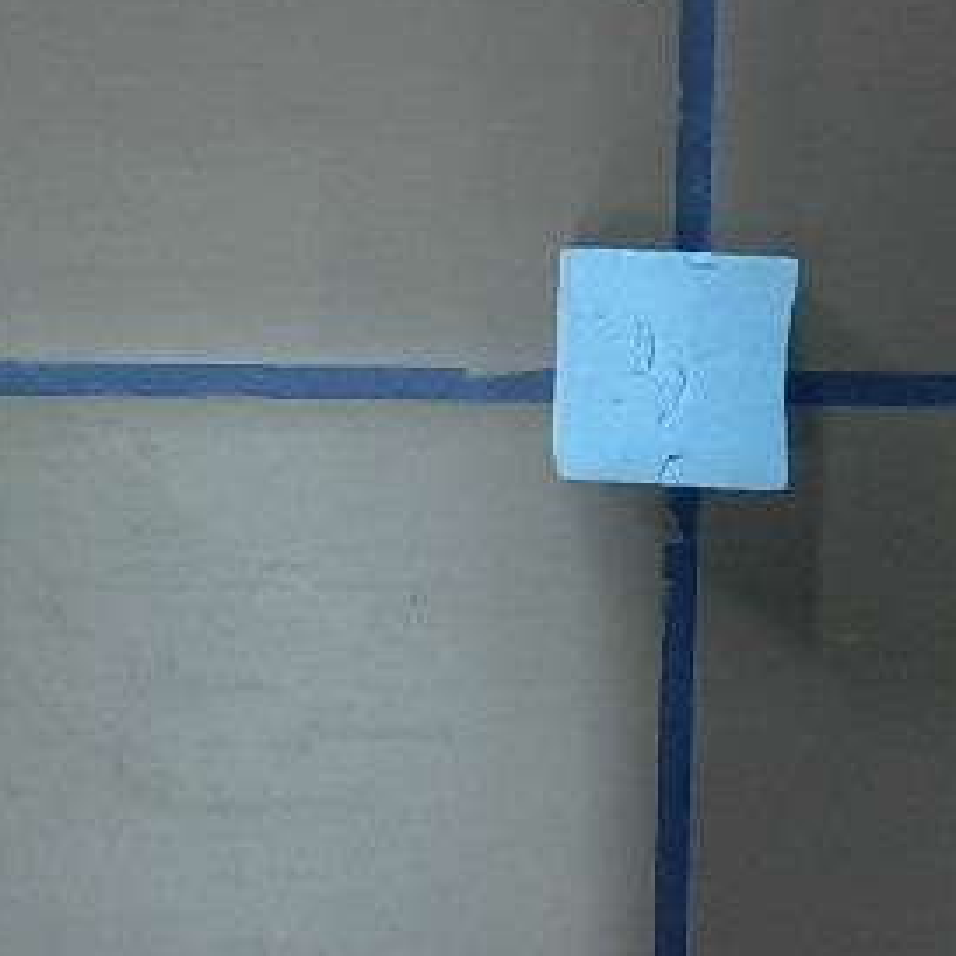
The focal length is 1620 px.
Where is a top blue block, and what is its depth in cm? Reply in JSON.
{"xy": [670, 337], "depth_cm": 41.2}
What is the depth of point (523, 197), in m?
0.468
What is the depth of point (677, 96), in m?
0.463
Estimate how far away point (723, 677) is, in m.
0.483
